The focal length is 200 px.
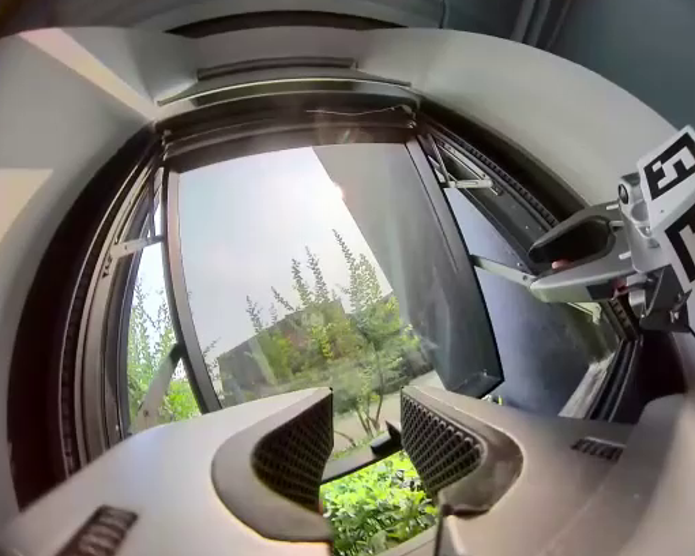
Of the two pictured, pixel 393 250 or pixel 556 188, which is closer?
pixel 556 188

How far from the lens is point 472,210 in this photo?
1.500 feet

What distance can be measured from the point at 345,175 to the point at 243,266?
12.92 inches

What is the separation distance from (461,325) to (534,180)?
1.286ft

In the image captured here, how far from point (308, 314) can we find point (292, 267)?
103 mm

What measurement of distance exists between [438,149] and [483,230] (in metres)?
0.26

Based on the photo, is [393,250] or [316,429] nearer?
[316,429]

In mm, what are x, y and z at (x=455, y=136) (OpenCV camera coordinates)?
(249, -344, 399)

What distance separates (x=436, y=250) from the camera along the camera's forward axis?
0.52 metres

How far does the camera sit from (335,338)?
1.397 feet

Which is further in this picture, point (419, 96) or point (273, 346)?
point (419, 96)

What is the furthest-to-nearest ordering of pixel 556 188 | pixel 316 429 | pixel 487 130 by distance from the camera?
pixel 487 130 → pixel 556 188 → pixel 316 429

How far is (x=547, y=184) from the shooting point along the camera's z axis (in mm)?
266

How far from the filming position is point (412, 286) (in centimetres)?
48.4

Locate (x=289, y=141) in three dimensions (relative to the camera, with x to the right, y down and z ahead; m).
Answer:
(-0.153, -0.344, 0.468)

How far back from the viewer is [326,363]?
413mm

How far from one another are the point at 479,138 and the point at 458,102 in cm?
14.9

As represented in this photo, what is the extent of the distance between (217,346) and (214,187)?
0.35 metres

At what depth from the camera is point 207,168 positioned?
43.1cm

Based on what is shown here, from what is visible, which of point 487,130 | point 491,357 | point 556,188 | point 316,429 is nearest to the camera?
point 316,429

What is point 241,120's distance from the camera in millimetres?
392

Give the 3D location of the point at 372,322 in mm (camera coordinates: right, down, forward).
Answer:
(55, 99, 449)

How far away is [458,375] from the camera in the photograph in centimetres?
46.9
